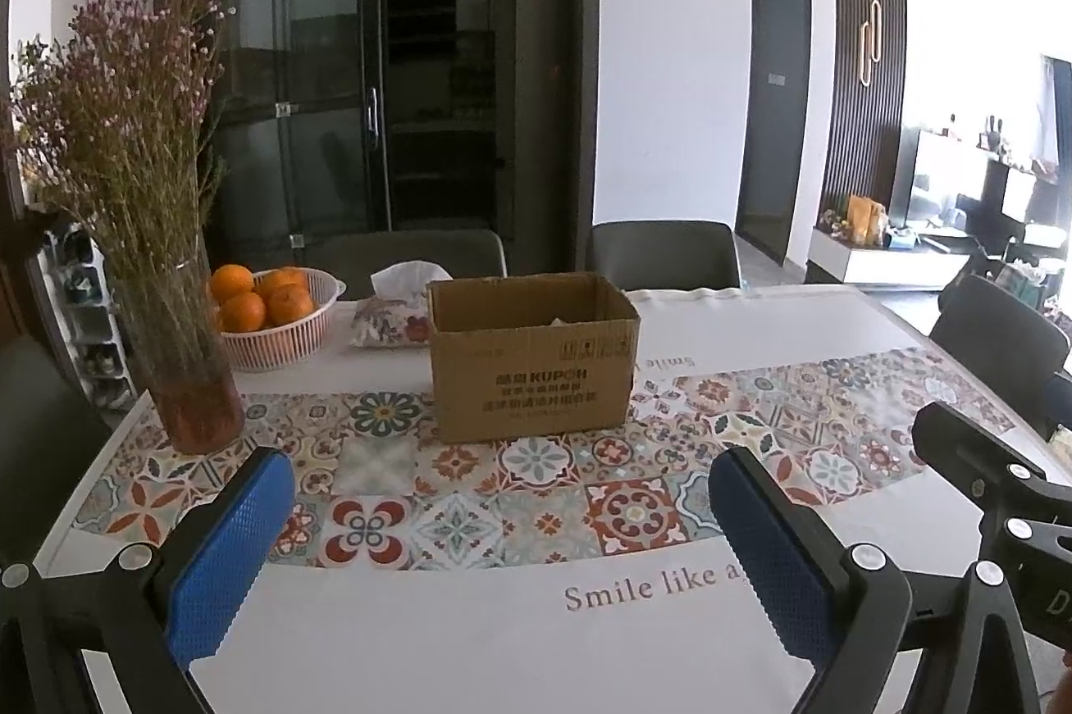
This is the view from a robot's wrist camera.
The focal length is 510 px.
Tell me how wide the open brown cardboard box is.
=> 0.232 m.
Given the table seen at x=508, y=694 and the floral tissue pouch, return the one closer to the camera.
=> The table.
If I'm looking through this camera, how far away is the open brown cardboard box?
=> 0.549 m.
